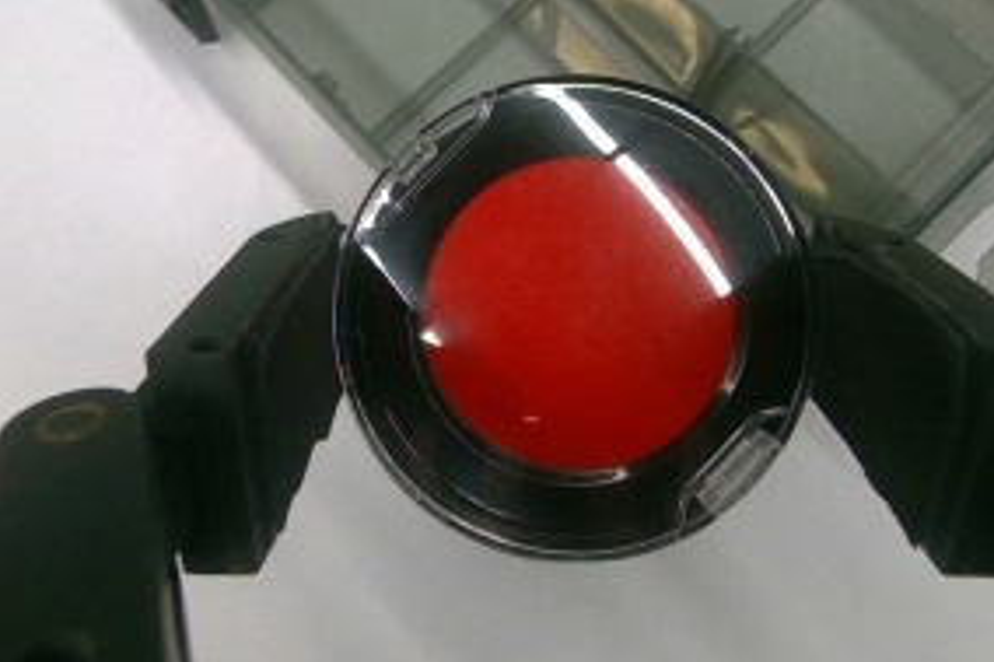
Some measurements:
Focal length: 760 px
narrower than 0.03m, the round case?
no

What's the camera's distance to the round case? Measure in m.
The camera sees the round case at a depth of 0.090m.

